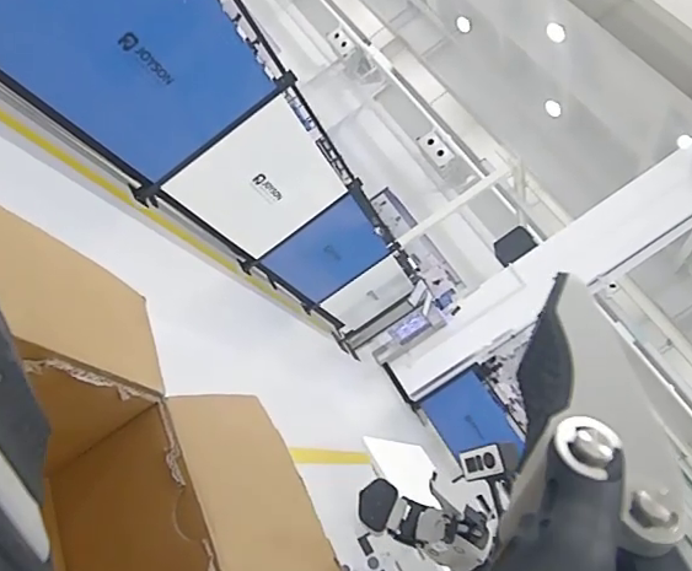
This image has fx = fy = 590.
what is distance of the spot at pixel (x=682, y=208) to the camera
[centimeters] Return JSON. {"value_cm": 756.0}
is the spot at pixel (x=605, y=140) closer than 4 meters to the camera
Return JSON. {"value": false}
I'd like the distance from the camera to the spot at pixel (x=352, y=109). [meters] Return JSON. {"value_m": 9.334}
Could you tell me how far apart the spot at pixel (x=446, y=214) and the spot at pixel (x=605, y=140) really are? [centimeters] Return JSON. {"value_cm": 280.4}
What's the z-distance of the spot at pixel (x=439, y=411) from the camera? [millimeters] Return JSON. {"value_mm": 7932}
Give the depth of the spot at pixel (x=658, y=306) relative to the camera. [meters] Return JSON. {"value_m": 9.864}
